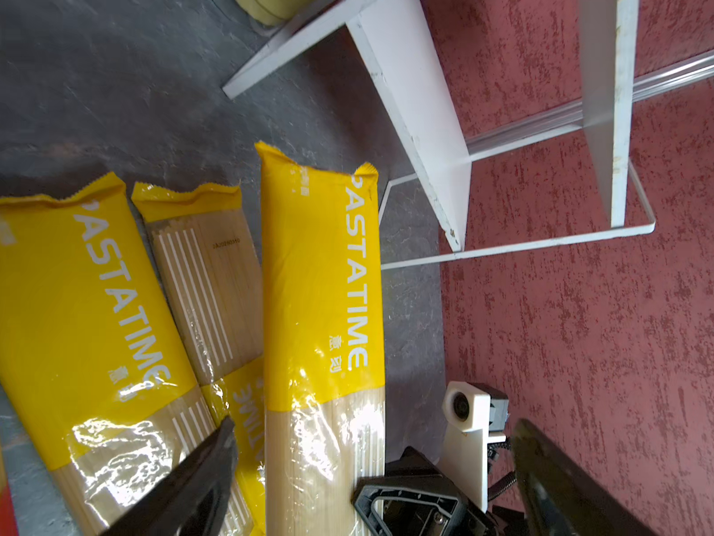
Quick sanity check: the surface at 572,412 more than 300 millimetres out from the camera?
yes
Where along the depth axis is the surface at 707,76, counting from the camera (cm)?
Somewhere near 57.2 centimetres.
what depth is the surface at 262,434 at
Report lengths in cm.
I'd estimate 28.4 centimetres.
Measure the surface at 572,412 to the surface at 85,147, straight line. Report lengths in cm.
I get 85.9 centimetres.
